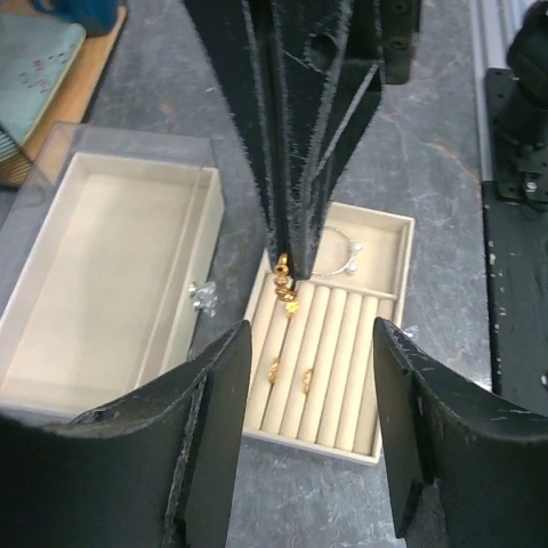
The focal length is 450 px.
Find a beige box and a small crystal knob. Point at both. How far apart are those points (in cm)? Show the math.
Beige box: at (328, 419), depth ≈ 36.6 cm
Small crystal knob: at (203, 296), depth ≈ 37.0 cm
Gap across the image ≈ 14.4 cm
Depth gap = 37.0 - 36.6 = 0.4 cm
Total distance = √(gap across the image² + depth gap²) = √(14.4² + 0.4²) = 14.4 cm
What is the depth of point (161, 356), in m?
0.35
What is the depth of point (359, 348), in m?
0.39
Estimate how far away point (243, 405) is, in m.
0.13
